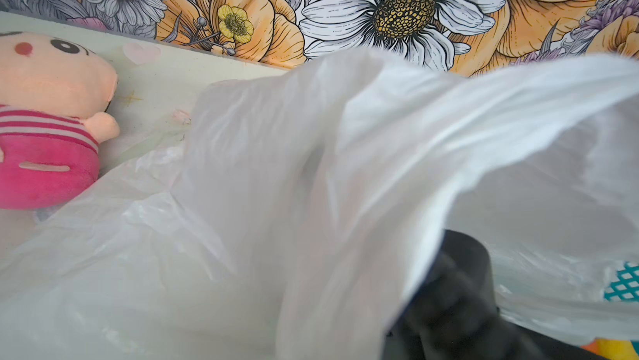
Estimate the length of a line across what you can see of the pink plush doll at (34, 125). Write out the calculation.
Physical size ≈ 16.3 cm
Endpoints: (34, 33), (34, 208)
Size in the image = 208 − 33 = 175 px
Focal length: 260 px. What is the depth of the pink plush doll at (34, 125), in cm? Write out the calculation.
Depth = focal length × physical size ÷ size in the image = 260 × 16.3 ÷ 175 = 24.2 cm
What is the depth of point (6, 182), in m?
0.22
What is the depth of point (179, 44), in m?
0.47
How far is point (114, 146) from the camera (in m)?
0.32
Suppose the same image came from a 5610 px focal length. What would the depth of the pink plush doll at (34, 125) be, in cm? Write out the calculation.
Depth = focal length × physical size ÷ size in the image = 5610 × 16.3 ÷ 175 = 522.5 cm
